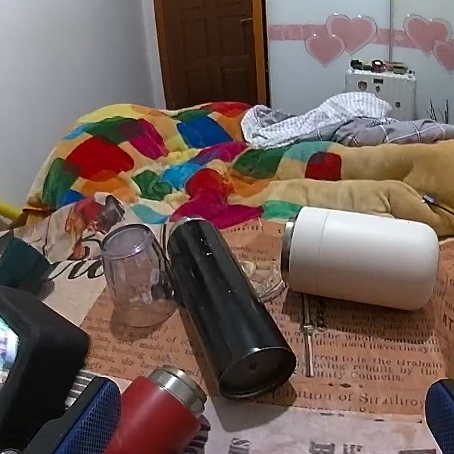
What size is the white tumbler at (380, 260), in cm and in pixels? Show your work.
Physical span ≈ 13.9 cm
Edge pixels: (282, 245), (437, 269)
Span in pixels = √((437 - 282)² + (269 - 245)²) = 157 px
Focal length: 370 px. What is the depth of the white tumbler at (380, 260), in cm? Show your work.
Depth = focal length × physical span / span in pixels = 370 × 13.9 / 157 = 32.8 cm
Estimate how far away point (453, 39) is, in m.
1.534
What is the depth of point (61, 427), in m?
0.084
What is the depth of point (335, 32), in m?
1.681
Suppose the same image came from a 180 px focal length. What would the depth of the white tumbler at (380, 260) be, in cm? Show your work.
Depth = focal length × physical span / span in pixels = 180 × 13.9 / 157 = 15.9 cm
